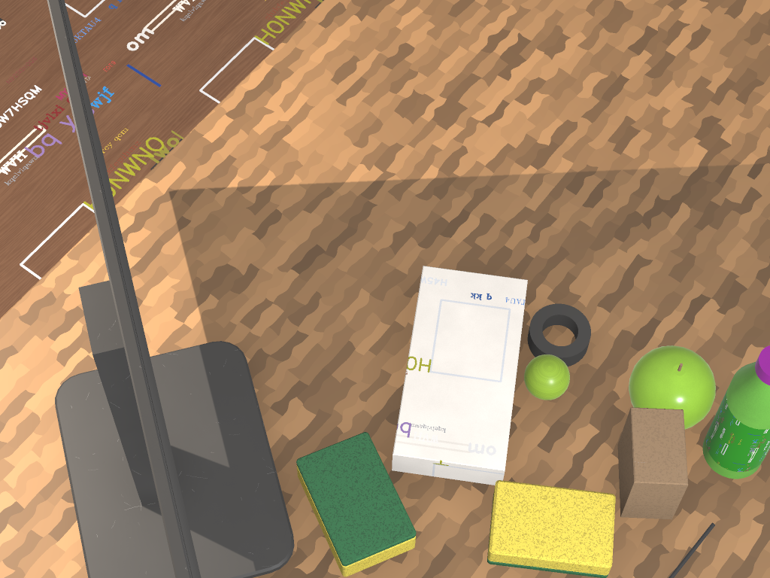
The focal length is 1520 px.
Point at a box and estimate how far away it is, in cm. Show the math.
Location: (460, 376)
Opposite edges: (446, 477), (474, 272)
Size in pixels = √((474 − 446)² + (477 − 272)²) = 207 px
Physical size ≈ 19.0 cm
Depth = focal length × physical size ÷ size in pixels = 1520 × 19.0 ÷ 207 = 139.5 cm
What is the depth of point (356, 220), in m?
1.425
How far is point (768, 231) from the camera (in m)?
1.425
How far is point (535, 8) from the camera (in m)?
1.558
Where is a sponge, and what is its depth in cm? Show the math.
Location: (356, 503)
Opposite edges: (330, 445), (382, 561)
Size in pixels = √((382 − 330)² + (561 − 445)²) = 127 px
Physical size ≈ 10.5 cm
Depth = focal length × physical size ÷ size in pixels = 1520 × 10.5 ÷ 127 = 125.7 cm
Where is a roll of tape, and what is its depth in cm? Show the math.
Location: (565, 320)
Opposite edges: (530, 325), (589, 341)
Size in pixels = √((589 − 530)² + (341 − 325)²) = 61 px
Physical size ≈ 5.4 cm
Depth = focal length × physical size ÷ size in pixels = 1520 × 5.4 ÷ 61 = 134.6 cm
